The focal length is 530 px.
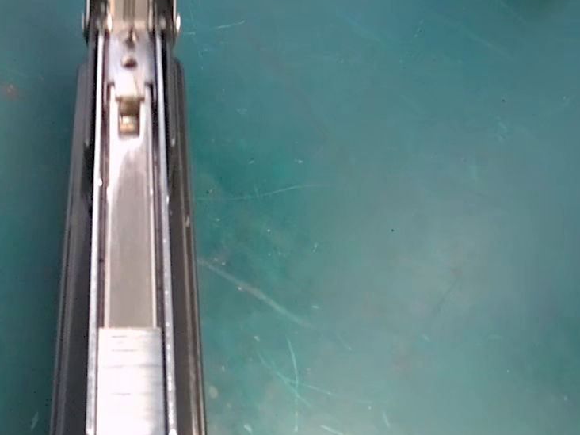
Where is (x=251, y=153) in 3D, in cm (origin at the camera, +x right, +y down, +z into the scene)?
(-1.4, -2.0, 18.4)

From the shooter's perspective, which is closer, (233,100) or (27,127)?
(27,127)

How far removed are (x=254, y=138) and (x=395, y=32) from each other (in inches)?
3.90

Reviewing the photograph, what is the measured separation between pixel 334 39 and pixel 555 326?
0.124 meters

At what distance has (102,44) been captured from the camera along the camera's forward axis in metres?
0.114

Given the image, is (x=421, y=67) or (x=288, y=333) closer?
(x=288, y=333)

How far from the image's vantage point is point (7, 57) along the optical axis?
0.157 meters

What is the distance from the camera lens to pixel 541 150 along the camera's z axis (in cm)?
25.3

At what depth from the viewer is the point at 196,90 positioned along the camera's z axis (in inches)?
7.37

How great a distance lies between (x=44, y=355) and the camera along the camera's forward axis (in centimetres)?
11.9

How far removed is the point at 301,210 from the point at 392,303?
1.48 inches

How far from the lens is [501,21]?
0.969 ft

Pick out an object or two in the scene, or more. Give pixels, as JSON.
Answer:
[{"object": "staple strip", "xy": [127, 433]}]

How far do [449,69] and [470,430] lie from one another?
0.476 ft

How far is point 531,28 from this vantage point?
0.995 feet

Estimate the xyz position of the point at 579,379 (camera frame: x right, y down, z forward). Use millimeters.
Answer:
(83, 47, 196)

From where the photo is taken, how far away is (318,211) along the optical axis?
18.4 cm

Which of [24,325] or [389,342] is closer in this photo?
[24,325]
